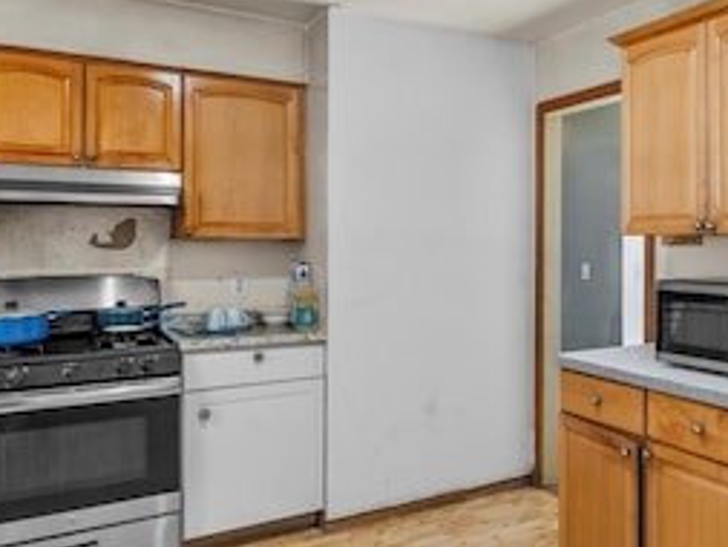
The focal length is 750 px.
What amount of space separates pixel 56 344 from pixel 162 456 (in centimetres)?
67

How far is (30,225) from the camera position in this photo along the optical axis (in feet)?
12.1

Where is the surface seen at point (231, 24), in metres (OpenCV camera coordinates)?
(-0.59, -1.22, 3.78)

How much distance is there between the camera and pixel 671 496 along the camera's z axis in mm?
2187

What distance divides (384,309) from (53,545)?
1605mm

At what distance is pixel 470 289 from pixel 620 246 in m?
0.87

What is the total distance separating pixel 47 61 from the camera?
11.3 feet

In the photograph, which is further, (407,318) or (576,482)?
(407,318)

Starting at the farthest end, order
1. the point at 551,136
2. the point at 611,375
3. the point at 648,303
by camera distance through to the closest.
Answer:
the point at 551,136
the point at 648,303
the point at 611,375

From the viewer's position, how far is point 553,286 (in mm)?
4086

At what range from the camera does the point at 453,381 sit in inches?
152

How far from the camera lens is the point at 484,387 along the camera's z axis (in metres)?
3.93

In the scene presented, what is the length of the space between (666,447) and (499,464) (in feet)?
6.04

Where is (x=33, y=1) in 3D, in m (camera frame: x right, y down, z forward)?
(-1.34, -1.17, 3.48)

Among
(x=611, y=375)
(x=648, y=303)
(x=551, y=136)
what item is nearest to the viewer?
(x=611, y=375)

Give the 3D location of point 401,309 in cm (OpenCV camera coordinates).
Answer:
(23, 17, 374)

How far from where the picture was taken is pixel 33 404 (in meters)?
3.07

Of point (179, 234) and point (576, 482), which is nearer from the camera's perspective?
point (576, 482)

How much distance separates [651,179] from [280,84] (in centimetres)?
198

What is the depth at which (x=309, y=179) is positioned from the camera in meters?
3.84

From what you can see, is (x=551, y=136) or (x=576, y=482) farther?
(x=551, y=136)

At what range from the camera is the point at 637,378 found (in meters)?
2.30

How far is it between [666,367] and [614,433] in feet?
0.94
